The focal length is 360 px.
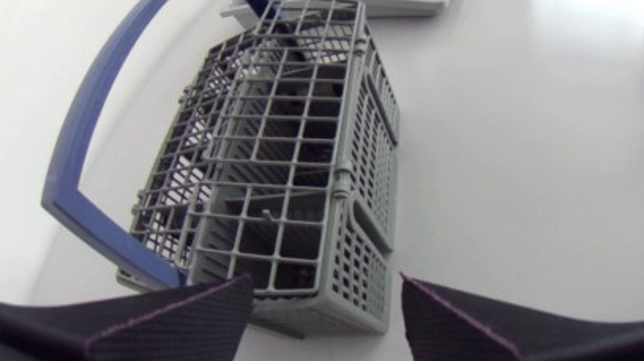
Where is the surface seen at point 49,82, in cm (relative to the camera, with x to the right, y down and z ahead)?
(-48.7, -17.7, 48.4)

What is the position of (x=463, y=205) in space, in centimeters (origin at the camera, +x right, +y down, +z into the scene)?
(10.7, 1.9, 25.7)

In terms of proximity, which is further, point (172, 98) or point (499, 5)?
point (172, 98)

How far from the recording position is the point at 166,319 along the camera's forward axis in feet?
0.201

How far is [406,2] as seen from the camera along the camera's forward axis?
1.225 ft

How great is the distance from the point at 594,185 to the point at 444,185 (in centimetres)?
12.4

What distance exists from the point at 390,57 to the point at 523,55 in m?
0.146

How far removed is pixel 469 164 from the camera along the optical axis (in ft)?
0.895

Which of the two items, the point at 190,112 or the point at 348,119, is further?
the point at 190,112

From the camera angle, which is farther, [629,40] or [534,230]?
[629,40]

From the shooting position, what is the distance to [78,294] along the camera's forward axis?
0.403 meters

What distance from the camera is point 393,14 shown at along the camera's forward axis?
41.1 cm

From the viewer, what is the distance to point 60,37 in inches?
19.04

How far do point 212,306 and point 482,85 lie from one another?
1.030 ft

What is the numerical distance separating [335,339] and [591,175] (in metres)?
0.235

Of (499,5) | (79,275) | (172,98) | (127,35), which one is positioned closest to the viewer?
(127,35)

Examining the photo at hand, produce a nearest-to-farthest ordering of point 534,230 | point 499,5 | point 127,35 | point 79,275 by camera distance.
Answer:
1. point 127,35
2. point 534,230
3. point 499,5
4. point 79,275

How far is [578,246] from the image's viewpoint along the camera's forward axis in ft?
0.662

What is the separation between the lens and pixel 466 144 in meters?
0.284

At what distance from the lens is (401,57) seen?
0.373 metres

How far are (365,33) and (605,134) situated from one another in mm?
217

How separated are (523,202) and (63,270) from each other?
0.613 m

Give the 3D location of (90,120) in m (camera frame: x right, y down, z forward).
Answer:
(-0.092, -0.024, 0.119)
